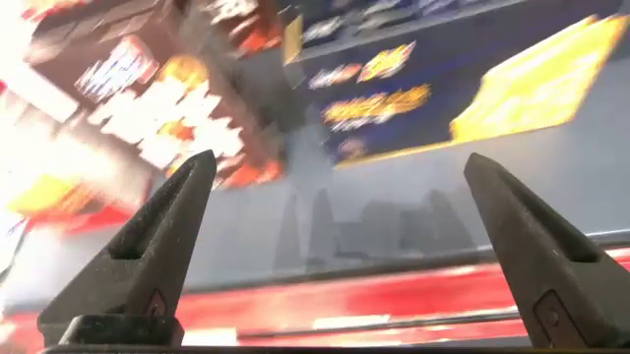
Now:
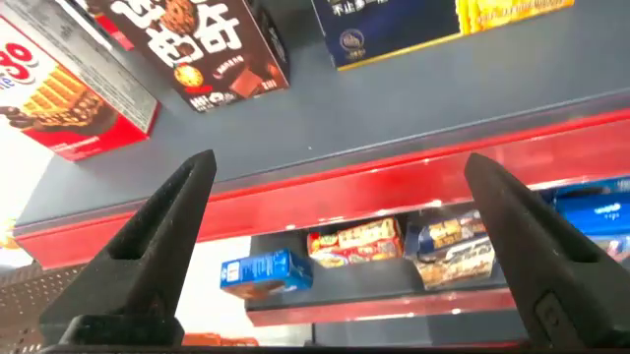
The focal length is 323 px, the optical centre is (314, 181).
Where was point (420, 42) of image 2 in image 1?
[418, 147]
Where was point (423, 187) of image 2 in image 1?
[420, 303]
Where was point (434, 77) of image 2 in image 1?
[432, 189]
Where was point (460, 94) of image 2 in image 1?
[457, 214]
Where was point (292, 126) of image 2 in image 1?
[290, 228]
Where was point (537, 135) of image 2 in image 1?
hidden
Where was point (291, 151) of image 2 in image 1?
[290, 259]
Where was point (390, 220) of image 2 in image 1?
hidden
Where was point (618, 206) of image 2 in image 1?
hidden
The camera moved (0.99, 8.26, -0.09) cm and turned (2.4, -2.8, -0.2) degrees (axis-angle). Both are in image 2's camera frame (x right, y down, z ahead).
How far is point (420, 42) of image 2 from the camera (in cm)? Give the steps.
Match in image 1: (418, 147)
Lens distortion: small
Without the rotation = (418, 147) rotated by (-2.4, 2.8, 0.2) degrees = (435, 161)
Disparity in y = 161 - 42 = 119 px
Pixels from centre = 161 - 181 = -20 px
Depth = (focal length * move down - pixels from centre * move ahead) / disparity = (323 * 8.26 - (-20) * (-0.09)) / 119 = (2667.98 - 1.8) / 119 = 2666.18 / 119 = 22.4 cm
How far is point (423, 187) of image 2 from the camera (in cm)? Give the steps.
Match in image 1: (420, 303)
Lens distortion: small
Without the rotation = (420, 303) rotated by (-2.4, 2.8, 0.2) degrees = (439, 321)
Disparity in y = 321 - 187 = 134 px
Pixels from centre = 321 - 181 = 140 px
Depth = (focal length * move down - pixels from centre * move ahead) / disparity = (323 * 8.26 - 140 * (-0.09)) / 134 = (2667.98 - (-12.6)) / 134 = 2680.58 / 134 = 20.0 cm
